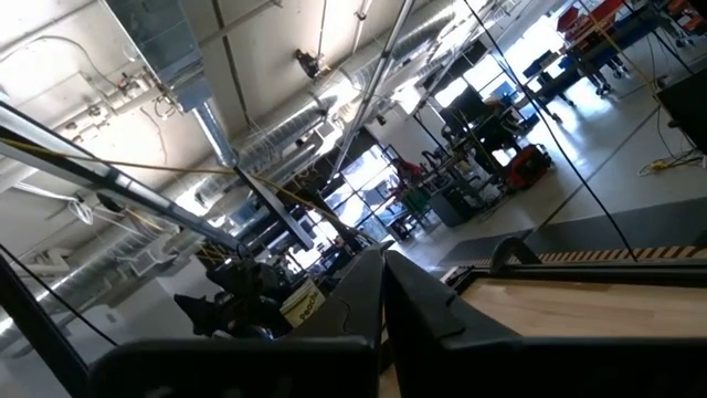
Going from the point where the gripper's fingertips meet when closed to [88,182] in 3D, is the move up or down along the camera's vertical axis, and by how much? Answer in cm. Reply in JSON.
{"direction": "up", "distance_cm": 13.5}

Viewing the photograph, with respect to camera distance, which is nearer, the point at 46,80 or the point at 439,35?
the point at 46,80

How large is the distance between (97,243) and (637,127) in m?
5.637

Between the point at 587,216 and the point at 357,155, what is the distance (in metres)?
3.249

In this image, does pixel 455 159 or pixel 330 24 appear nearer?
pixel 330 24

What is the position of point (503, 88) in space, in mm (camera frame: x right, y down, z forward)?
(2100, -1555, 4920)

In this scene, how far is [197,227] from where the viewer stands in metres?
3.954

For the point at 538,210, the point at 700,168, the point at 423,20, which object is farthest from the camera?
the point at 423,20

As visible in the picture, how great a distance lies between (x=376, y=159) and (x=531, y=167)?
2086 mm

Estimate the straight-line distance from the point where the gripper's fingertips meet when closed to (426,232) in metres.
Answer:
5.527

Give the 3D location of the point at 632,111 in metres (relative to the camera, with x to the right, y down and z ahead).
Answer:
(3.154, -1.014, 3.971)

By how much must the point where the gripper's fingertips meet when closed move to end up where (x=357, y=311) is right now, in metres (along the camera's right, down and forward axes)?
(-0.009, 0.002, -0.042)

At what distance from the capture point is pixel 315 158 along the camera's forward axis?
530.4cm

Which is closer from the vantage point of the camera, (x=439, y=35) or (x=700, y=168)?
(x=700, y=168)

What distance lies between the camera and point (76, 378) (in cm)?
62.2

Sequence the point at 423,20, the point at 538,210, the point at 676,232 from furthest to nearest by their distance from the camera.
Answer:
1. the point at 423,20
2. the point at 538,210
3. the point at 676,232

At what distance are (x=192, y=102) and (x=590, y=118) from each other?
4780mm

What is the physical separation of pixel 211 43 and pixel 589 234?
10.747 ft

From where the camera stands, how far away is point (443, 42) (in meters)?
5.258

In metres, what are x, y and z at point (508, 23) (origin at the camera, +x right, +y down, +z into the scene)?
(2.245, -2.531, 5.057)

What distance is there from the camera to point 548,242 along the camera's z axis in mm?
2790

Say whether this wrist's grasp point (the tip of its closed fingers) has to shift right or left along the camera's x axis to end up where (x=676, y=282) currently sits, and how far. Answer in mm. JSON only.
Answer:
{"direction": "right", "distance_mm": 347}

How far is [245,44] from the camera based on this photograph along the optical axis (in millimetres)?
3329

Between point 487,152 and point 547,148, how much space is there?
2.960ft

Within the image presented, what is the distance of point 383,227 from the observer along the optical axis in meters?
5.226

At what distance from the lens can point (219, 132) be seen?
11.717 ft

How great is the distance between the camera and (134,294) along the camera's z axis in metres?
4.651
